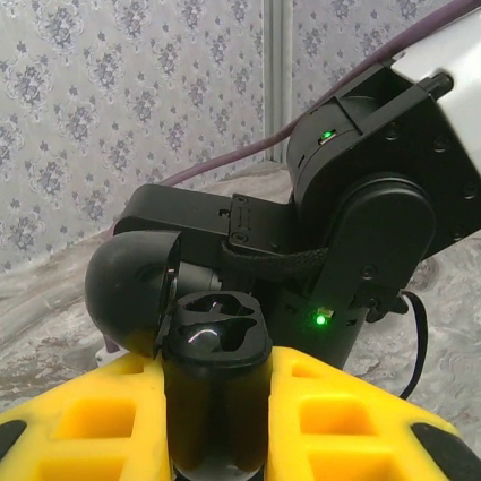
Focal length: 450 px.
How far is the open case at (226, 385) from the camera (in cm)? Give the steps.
True size ≈ 1.8 cm
Opposite edges: (165, 385), (269, 385)
Size in the image = 269 - 165 = 104 px
Depth = focal length × true size / size in the image = 450 × 1.8 / 104 = 7.8 cm
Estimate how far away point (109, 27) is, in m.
0.628
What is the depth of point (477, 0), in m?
0.171
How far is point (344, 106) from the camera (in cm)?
18.2
